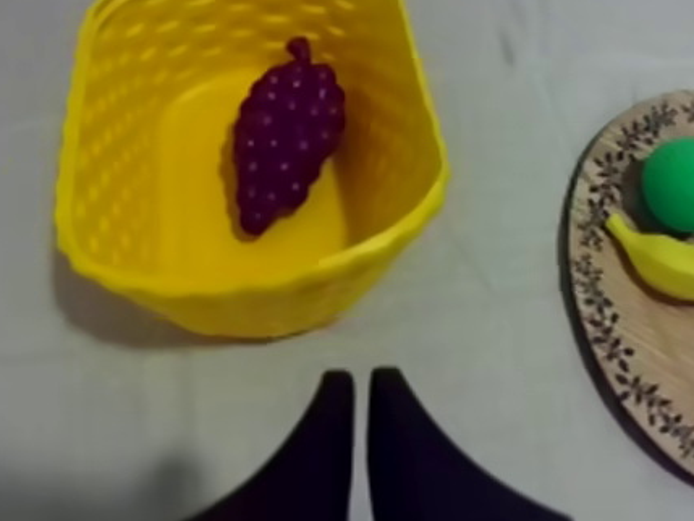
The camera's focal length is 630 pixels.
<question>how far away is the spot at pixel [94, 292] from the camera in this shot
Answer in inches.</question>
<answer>15.1 inches, roughly.</answer>
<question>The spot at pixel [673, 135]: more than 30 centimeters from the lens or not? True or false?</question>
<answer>true</answer>
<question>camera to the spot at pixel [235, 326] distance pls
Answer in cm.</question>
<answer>It's about 32.2 centimeters away.</answer>
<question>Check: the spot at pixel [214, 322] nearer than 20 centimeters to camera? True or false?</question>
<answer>false</answer>
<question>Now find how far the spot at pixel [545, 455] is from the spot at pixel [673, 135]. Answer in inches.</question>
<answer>About 10.4 inches.</answer>
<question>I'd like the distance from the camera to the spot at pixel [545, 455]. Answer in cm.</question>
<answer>Looks like 34.1 centimeters.</answer>
